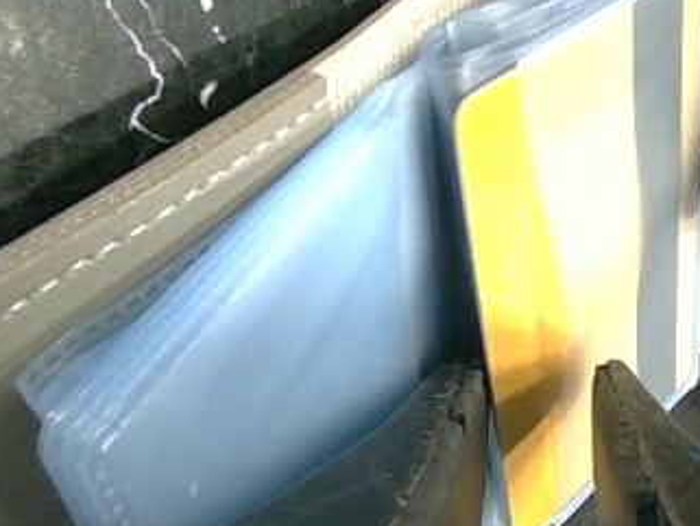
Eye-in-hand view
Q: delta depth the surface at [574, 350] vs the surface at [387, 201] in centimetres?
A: 3.4 centimetres
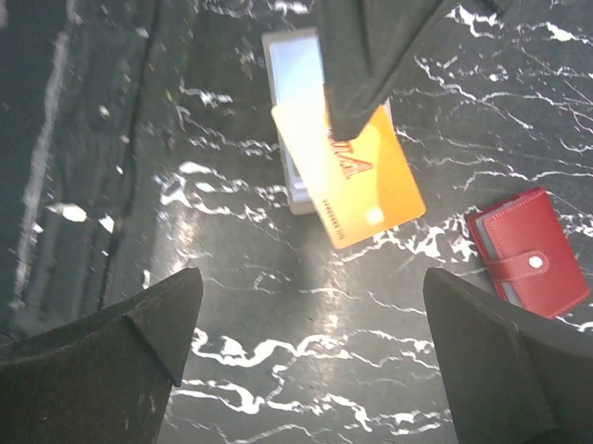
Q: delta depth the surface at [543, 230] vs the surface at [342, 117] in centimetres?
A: 13.2 centimetres
